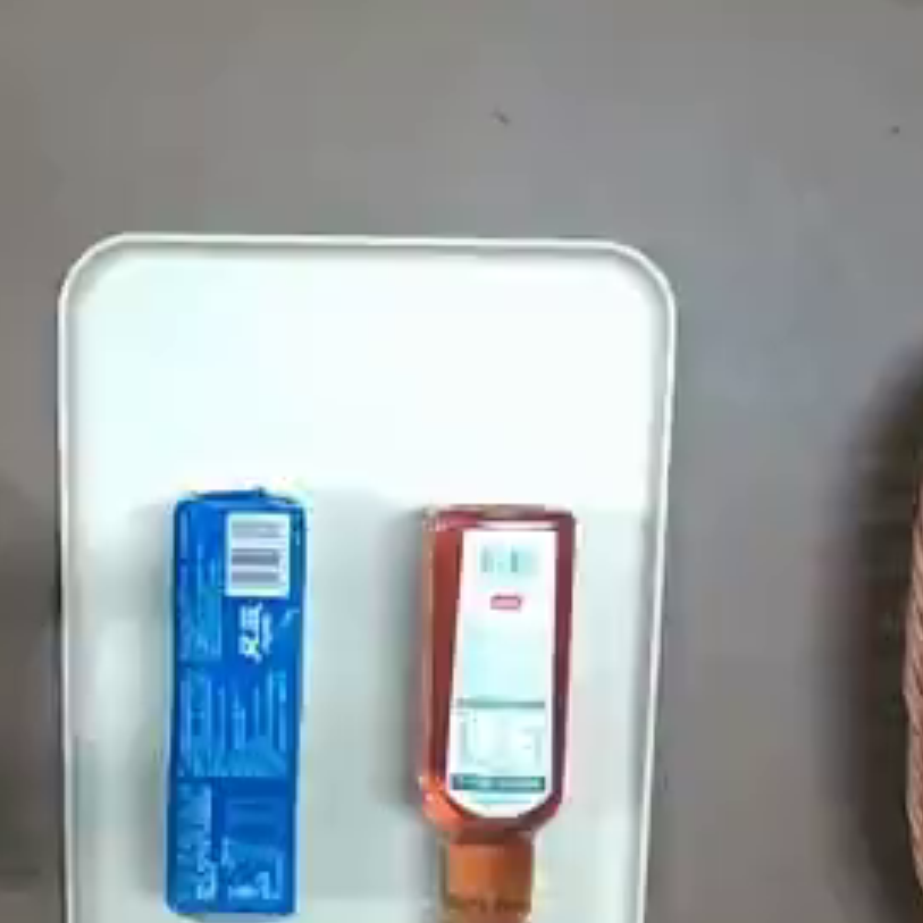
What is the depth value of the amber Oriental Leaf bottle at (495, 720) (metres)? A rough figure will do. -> 0.54 metres
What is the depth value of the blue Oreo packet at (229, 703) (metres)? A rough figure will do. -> 0.54 metres
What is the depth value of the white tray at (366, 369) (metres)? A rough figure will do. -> 0.58 metres
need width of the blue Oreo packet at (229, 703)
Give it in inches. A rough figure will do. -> 2 inches
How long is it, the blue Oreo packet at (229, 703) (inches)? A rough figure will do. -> 7 inches
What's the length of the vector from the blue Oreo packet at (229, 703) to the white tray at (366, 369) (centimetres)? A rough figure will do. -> 16 centimetres
